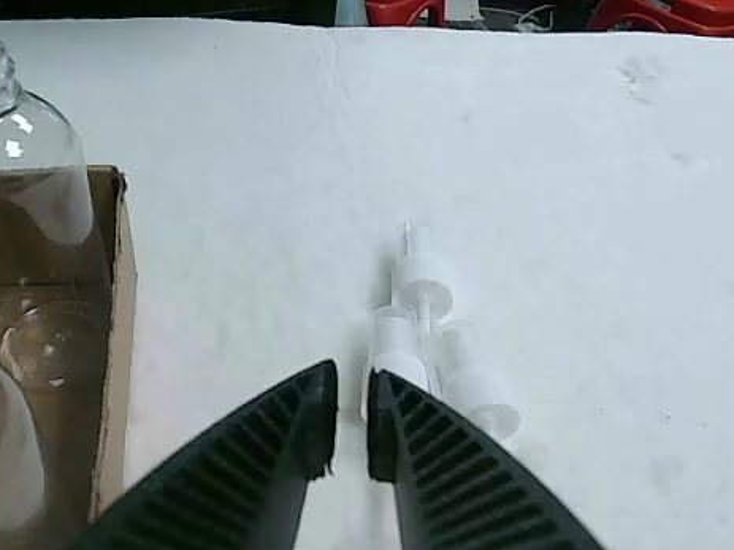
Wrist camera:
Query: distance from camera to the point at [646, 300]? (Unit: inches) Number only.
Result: 12.2
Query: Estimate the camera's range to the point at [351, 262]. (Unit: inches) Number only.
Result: 12.1
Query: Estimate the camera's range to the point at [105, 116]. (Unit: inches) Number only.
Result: 14.5
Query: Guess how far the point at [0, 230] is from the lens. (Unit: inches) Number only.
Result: 7.9
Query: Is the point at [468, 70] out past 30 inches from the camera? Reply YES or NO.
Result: NO
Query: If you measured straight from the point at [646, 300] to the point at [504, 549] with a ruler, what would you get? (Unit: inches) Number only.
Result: 9.7
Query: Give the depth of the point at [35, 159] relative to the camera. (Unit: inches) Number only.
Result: 7.6
